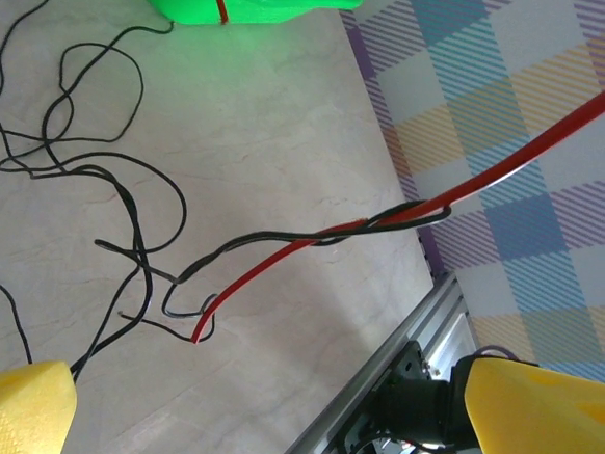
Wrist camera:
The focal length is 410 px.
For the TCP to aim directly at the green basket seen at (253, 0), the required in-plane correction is one centimetre to the left and nine centimetres up.
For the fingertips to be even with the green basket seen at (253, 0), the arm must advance twenty-six centimetres.
